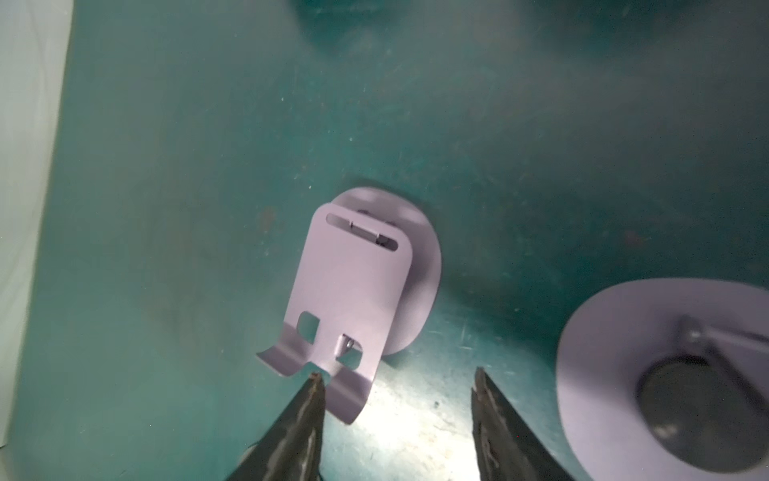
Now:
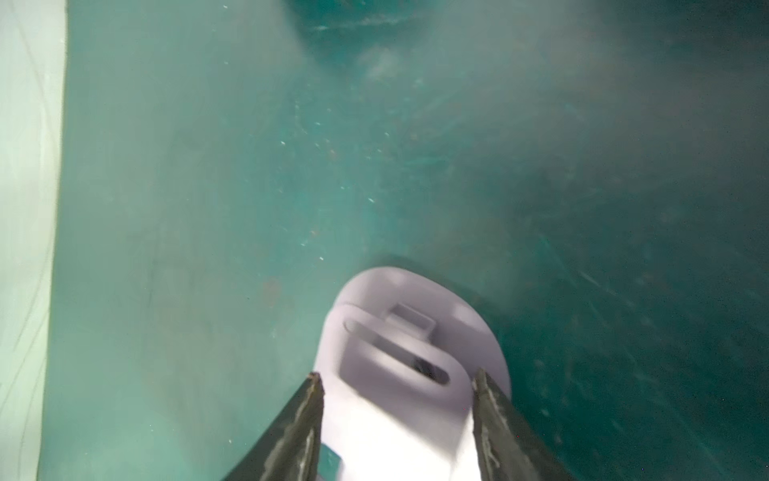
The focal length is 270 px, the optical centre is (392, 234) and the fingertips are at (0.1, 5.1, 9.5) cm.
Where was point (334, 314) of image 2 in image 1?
[318, 217]
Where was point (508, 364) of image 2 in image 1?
[441, 244]
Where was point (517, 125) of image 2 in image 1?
[452, 82]
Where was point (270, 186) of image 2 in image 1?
[268, 135]
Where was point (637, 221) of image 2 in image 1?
[521, 140]
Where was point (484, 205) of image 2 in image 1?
[429, 136]
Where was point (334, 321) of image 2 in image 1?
[318, 217]
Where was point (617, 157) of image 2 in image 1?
[511, 100]
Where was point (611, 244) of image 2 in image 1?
[506, 156]
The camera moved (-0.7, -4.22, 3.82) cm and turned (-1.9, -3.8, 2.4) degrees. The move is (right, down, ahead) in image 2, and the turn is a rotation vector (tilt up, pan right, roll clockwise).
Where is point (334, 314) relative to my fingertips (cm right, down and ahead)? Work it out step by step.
Match in image 1: (318, 217)
Lens distortion: small
Corrected for the turn = (318, 217) rotated by (1.9, 3.8, -2.4) degrees = (336, 211)
Parallax in y = 211 - 314 = -103 px
Pixels from centre = 211 - 234 = -23 px
Depth = (focal length · move down - pixels from centre · move ahead) / parallax = (270 · (-4.22) - (-23) · 3.82) / (-103) = (-1139.4 - (-87.86)) / (-103) = -1051.54 / (-103) = 10.2 cm
Right of the camera ≈ -2.2 cm
Down from the camera ≈ 2.8 cm
Offset = (right, down, depth) - fingertips = (-2.2, 2.8, 10.2) - (0.1, 5.1, 9.5) = (-2.3, -2.3, 0.7) cm
Between the fingers? no
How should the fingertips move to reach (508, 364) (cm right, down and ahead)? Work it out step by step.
Match in image 1: (441, 244)
Lens distortion: small
Corrected for the turn = (441, 244) rotated by (1.9, 3.8, -2.4) degrees = (460, 233)
Parallax in y = 233 - 364 = -131 px
Pixels from centre = 233 - 234 = -1 px
Depth = (focal length · move down - pixels from centre · move ahead) / parallax = (270 · (-4.22) - (-1) · 3.82) / (-131) = (-1139.4 - (-3.82)) / (-131) = -1135.58 / (-131) = 8.7 cm
Right of the camera ≈ 3.7 cm
Down from the camera ≈ 3.9 cm
Offset = (right, down, depth) - fingertips = (3.7, 3.9, 8.7) - (0.1, 5.1, 9.5) = (3.6, -1.2, -0.8) cm
Between the fingers? maybe
